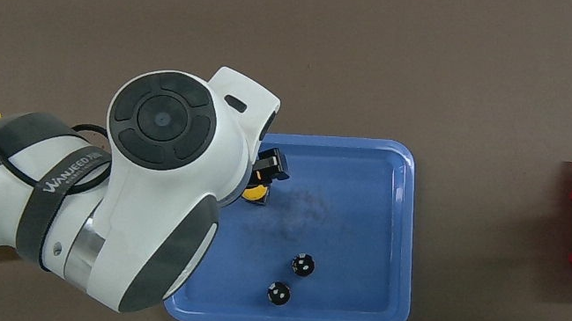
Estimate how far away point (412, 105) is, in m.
0.88
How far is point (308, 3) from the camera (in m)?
0.89
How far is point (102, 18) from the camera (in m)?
0.89
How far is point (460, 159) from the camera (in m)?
0.86
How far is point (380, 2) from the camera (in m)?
0.89
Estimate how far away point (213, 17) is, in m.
0.89
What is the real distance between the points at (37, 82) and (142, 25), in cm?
17.2
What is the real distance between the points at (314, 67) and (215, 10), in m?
0.17
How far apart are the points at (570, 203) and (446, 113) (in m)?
0.21
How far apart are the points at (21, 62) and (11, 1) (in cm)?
9.3
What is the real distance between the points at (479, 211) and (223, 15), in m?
0.47
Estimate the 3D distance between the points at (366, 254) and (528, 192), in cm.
24.6
